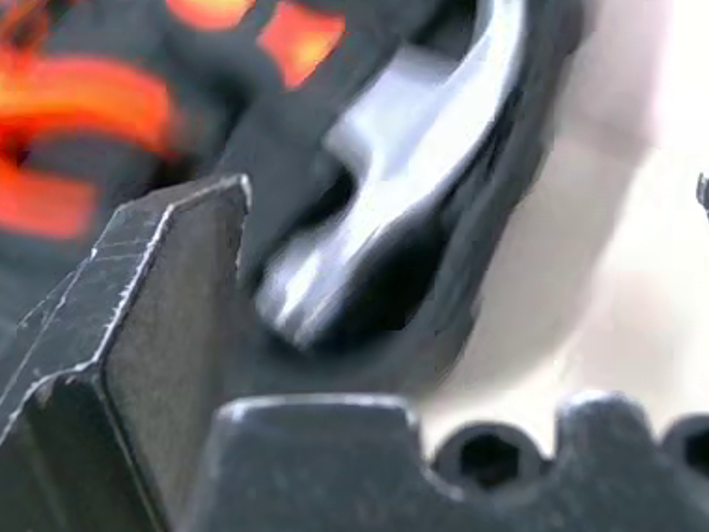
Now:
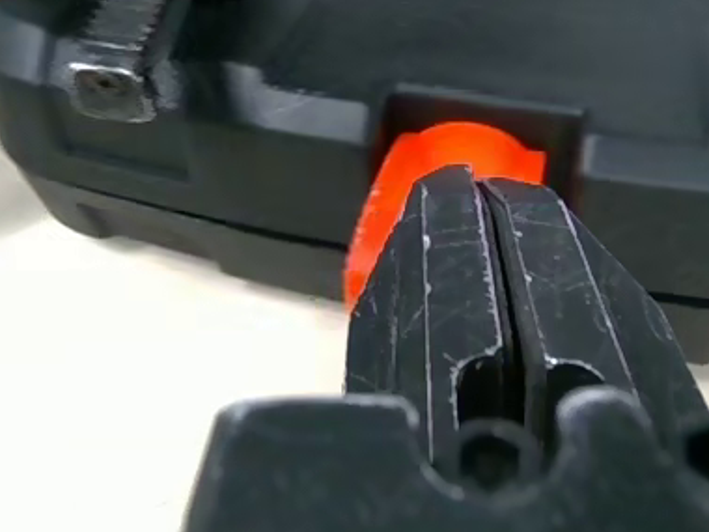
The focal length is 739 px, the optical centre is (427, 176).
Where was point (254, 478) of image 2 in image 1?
on the gripper
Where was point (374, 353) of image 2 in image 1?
on the gripper
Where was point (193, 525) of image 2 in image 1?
on the gripper
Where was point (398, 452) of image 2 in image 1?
on the gripper
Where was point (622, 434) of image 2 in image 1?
on the gripper
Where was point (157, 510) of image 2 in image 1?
out of view
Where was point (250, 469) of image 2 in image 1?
on the gripper
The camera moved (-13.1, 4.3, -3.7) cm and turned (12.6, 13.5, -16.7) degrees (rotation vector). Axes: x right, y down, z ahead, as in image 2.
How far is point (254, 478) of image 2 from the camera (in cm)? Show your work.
In image 1: it moves with the camera, so can't triangulate
Depth: about 4.9 cm
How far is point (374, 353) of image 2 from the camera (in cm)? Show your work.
In image 1: it moves with the camera, so can't triangulate
Depth: about 6.6 cm
